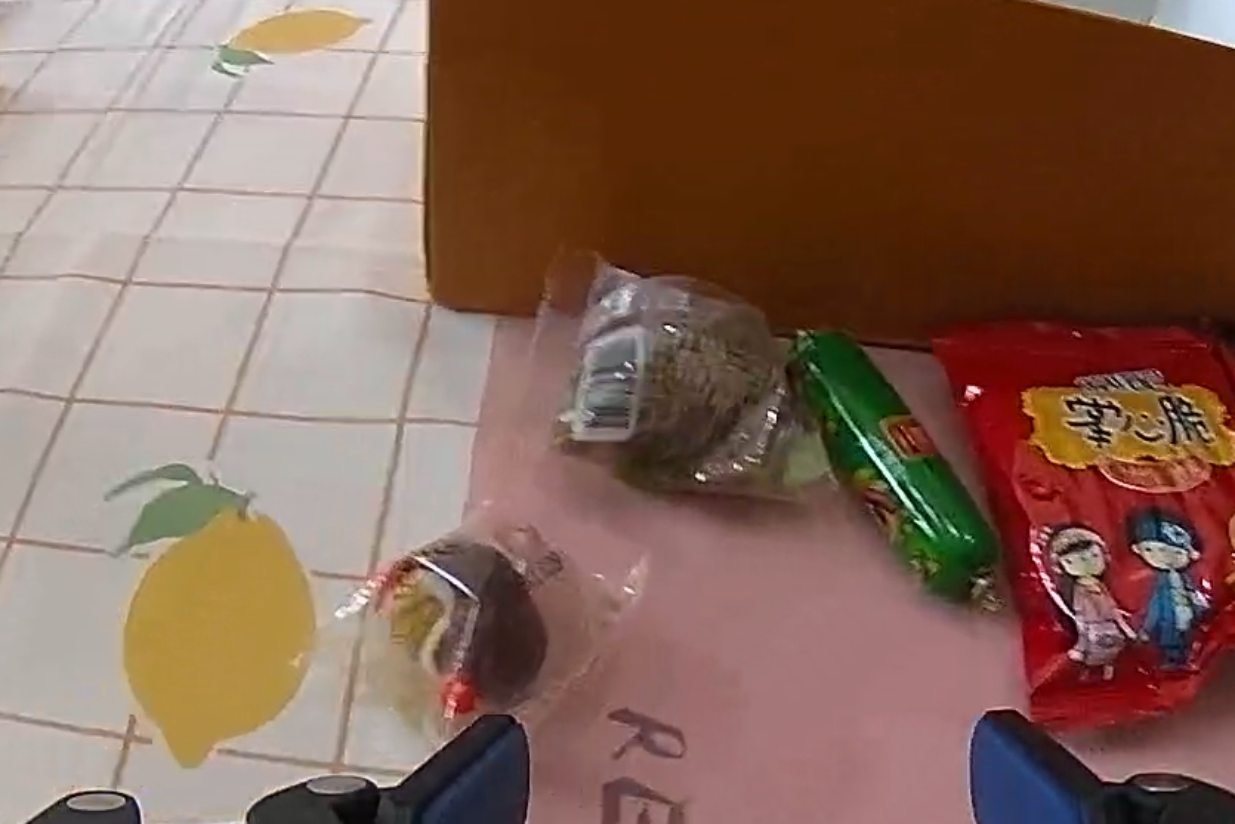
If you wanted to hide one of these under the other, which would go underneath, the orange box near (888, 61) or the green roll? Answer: the green roll
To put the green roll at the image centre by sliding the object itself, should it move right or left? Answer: left
